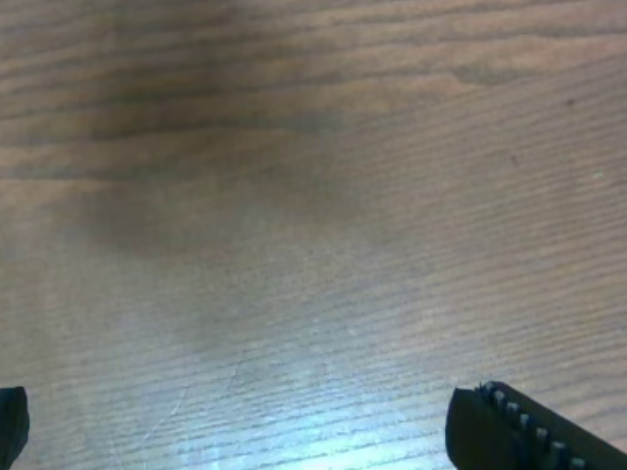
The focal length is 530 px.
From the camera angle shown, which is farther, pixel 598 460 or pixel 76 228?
pixel 76 228

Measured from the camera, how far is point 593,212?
26.2cm

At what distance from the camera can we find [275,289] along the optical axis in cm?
24.1

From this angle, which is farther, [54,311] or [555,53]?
[555,53]

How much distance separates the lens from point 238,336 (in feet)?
0.78

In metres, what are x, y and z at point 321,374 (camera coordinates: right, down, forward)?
(0.003, 0.062, 0.241)

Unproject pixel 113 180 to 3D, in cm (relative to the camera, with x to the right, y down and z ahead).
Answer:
(-9.2, -2.5, 23.3)

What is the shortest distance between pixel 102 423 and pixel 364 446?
11.6 cm

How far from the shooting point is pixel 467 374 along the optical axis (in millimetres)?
250

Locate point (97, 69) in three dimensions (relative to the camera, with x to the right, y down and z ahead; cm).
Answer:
(-10.1, -7.7, 23.6)

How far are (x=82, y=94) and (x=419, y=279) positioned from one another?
17.7 cm

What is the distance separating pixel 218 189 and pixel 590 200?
0.17m

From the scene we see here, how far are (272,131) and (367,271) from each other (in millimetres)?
77

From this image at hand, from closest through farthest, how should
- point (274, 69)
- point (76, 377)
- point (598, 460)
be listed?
point (598, 460)
point (76, 377)
point (274, 69)

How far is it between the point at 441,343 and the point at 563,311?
0.190ft

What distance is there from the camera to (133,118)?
237 millimetres

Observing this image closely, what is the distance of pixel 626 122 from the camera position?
0.27m

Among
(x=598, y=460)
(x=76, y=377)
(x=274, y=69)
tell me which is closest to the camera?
(x=598, y=460)

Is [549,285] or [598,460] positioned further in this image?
[549,285]

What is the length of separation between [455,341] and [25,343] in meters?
0.19

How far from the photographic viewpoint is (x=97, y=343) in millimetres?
228

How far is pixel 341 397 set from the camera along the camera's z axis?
0.24m

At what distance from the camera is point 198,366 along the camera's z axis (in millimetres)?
233
